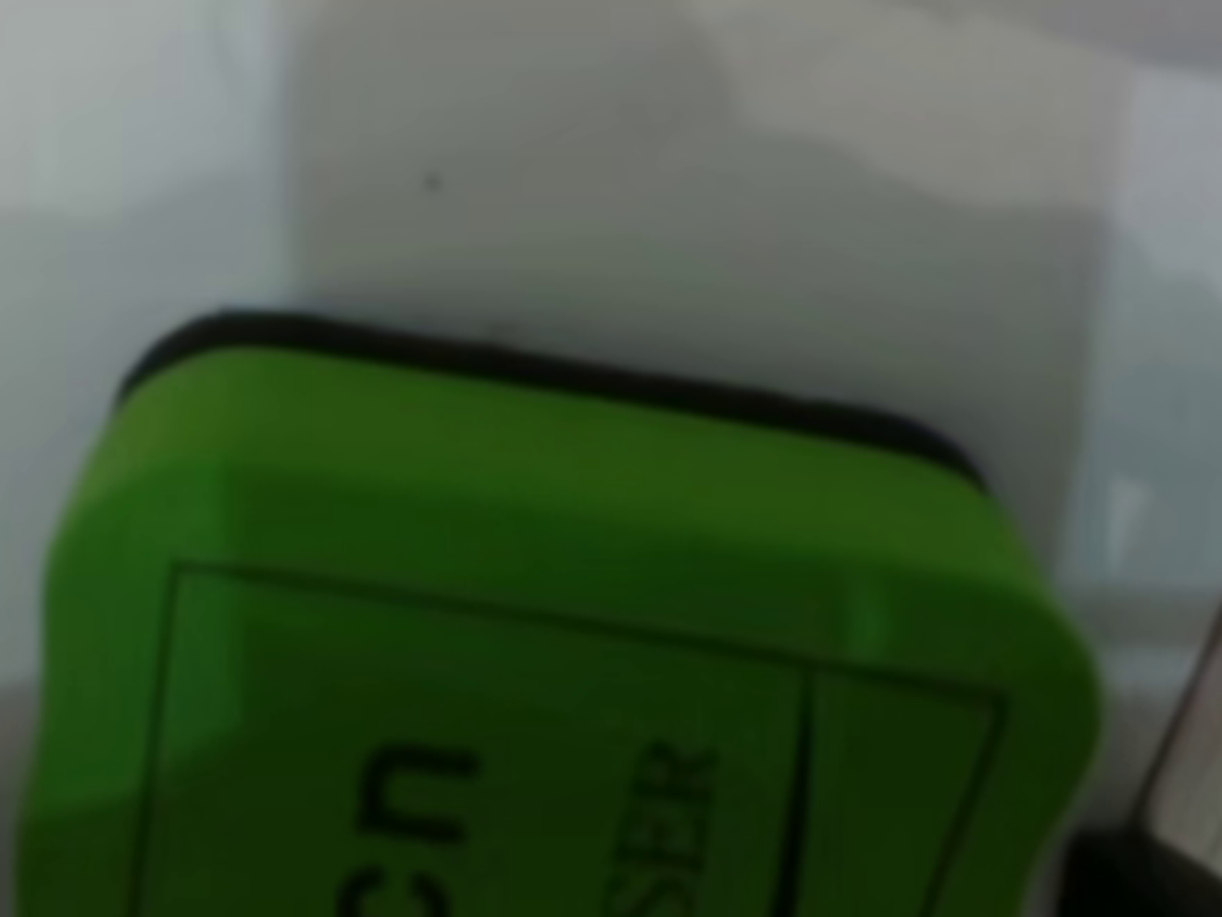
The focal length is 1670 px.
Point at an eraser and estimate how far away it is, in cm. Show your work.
Position in the image: (531, 776)
Endpoints: (39, 733), (1080, 777)
Apparent span = √((1080 − 39)² + (777 − 733)²) = 1042 px
Actual span ≈ 5.6 cm
Depth = focal length × actual span / apparent span = 1670 × 5.6 / 1042 = 9.0 cm
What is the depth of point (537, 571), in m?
0.085
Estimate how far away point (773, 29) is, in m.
0.091
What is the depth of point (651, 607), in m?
0.086
